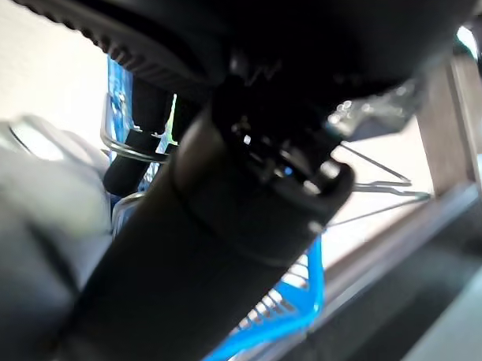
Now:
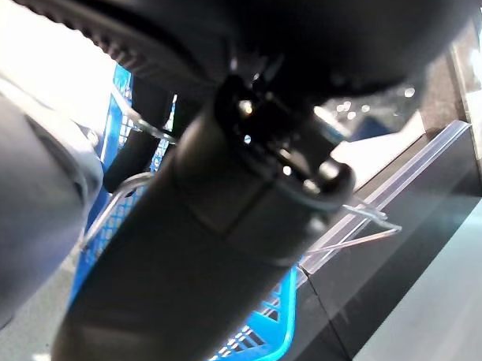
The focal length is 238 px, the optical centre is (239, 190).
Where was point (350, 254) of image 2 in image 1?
[352, 307]
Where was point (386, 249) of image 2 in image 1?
[390, 305]
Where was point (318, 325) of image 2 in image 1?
out of view
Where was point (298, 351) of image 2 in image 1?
out of view
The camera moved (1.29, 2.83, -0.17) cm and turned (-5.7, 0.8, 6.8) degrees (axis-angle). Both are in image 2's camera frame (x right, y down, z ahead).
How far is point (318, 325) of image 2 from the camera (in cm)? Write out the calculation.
Same point in image 1: out of view, so can't triangulate
Depth ≈ 57.7 cm
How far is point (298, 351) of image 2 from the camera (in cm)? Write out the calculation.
Same point in image 1: out of view, so can't triangulate
Depth ≈ 55.5 cm
